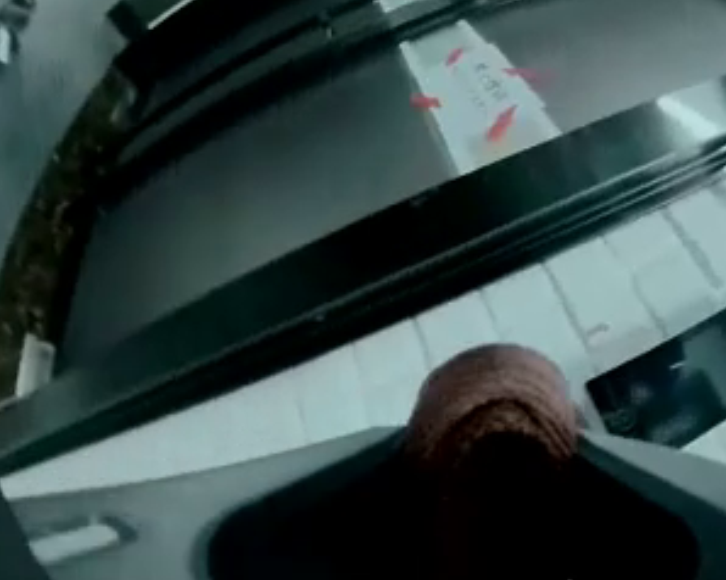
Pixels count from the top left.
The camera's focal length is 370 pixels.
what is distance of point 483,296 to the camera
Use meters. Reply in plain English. Close to 0.312m.
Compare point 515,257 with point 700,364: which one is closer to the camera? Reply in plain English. Point 700,364 is closest.
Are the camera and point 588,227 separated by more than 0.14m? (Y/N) Y.
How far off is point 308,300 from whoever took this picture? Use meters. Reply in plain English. I'd say 0.349m.
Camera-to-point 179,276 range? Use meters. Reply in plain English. Around 0.894m.
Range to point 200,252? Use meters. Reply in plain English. Its depth is about 0.889m.
